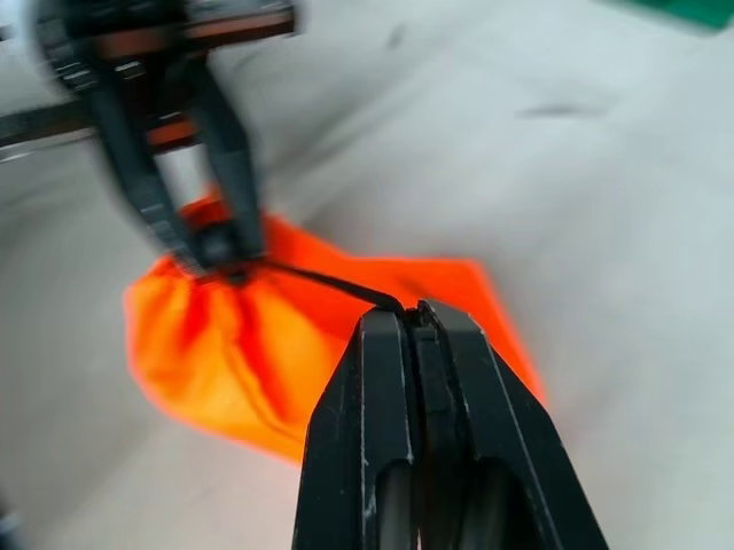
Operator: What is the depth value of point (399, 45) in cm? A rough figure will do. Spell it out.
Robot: thirty-four centimetres
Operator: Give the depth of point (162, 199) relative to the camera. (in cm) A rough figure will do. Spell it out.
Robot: thirteen centimetres
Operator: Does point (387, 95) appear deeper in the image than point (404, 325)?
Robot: yes
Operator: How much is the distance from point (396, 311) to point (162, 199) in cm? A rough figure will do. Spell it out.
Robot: eight centimetres
